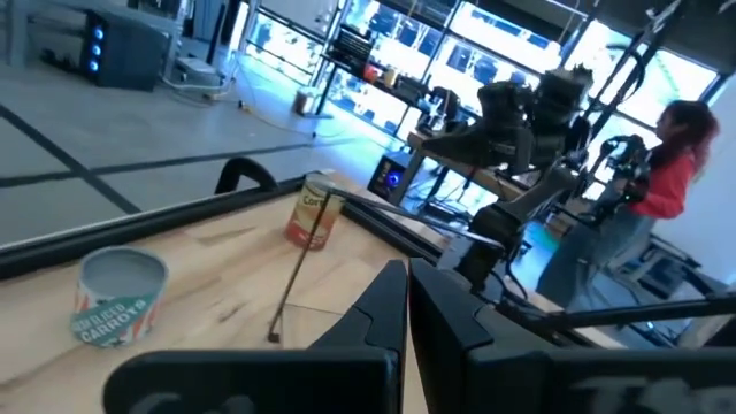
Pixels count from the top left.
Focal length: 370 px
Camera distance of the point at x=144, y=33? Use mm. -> Estimated at 2978 mm.
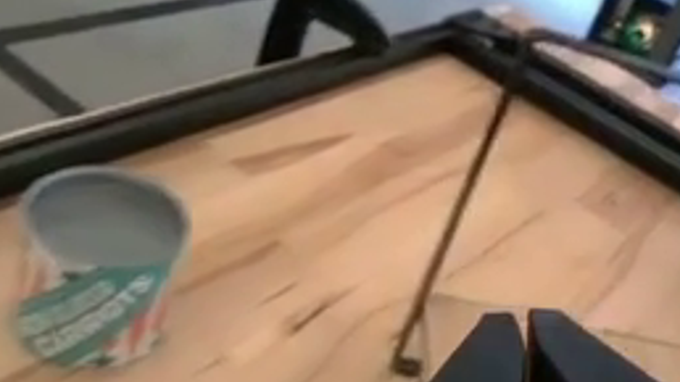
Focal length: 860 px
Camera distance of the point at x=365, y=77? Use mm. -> Estimated at 660 mm.
